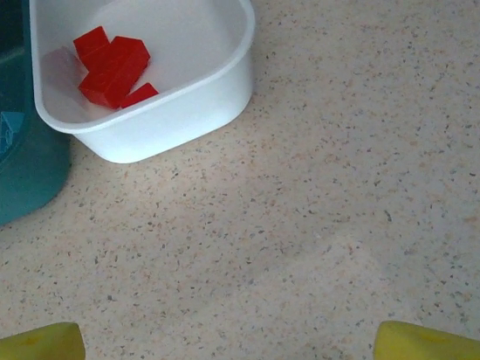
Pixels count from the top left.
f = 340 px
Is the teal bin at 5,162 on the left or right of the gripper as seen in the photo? Left
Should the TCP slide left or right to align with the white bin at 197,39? Left
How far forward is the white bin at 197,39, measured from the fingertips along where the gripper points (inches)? ~11.4 in
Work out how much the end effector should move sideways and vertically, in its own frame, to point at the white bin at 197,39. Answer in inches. Left by 1.0 in / up by 3.0 in
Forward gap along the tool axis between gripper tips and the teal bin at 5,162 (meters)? ~0.144 m
